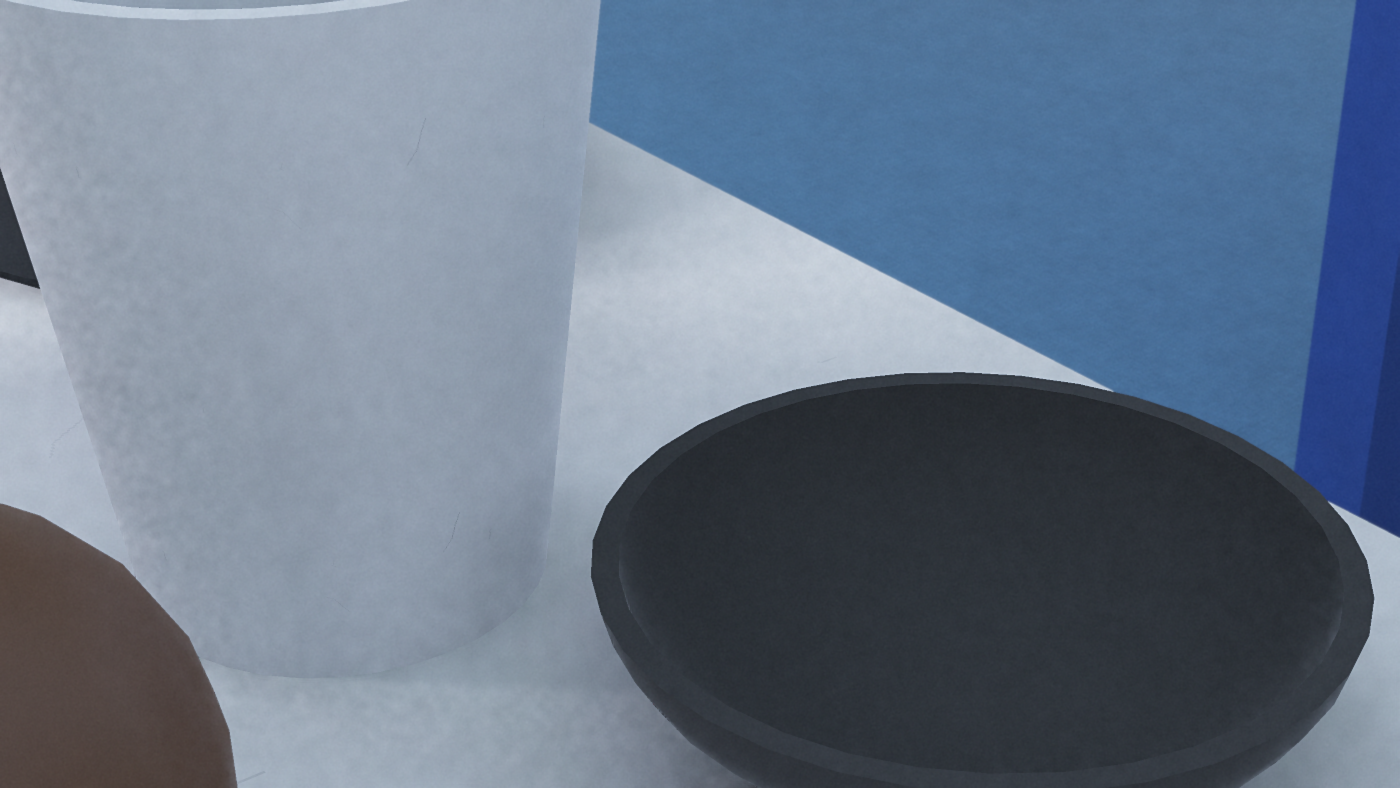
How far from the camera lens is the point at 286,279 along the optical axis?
0.220 meters

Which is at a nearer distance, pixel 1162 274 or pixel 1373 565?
pixel 1373 565

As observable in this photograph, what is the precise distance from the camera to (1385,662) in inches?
9.91

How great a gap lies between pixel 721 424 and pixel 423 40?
0.228 feet

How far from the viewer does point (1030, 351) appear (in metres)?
0.322

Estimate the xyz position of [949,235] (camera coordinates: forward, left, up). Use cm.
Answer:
(205.2, -23.6, 15.0)

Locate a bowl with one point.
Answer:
(979, 589)

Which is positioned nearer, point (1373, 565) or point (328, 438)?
point (328, 438)

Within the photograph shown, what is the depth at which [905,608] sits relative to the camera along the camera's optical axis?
25.6 cm

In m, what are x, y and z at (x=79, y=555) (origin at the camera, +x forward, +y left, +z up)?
(0.183, 0.052, -0.014)

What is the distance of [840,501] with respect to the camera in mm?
267

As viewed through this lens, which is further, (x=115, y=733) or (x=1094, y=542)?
(x=1094, y=542)

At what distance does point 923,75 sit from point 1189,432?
221.9 centimetres

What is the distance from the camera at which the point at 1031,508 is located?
267 millimetres

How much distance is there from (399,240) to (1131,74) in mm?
2295

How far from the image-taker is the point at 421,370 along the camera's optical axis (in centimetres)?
23.2

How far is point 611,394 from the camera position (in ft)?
1.025
